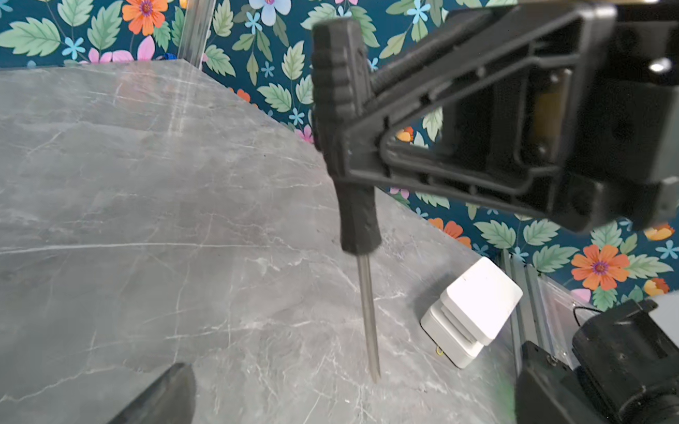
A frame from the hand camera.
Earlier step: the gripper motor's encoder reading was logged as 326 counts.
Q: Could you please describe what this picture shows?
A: A black robotic gripper holds a screwdriver with a dark handle over a grey marbled surface, with a white box-like object nearby and a floral-patterned backdrop behind.
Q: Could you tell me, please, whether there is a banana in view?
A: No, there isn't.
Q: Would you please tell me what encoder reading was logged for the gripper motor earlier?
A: The logged encoder reading was 326 counts.
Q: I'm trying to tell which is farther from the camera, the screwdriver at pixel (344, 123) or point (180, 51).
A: point (180, 51)
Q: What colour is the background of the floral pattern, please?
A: Dark teal blue.
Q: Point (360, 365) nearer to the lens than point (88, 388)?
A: Nope.
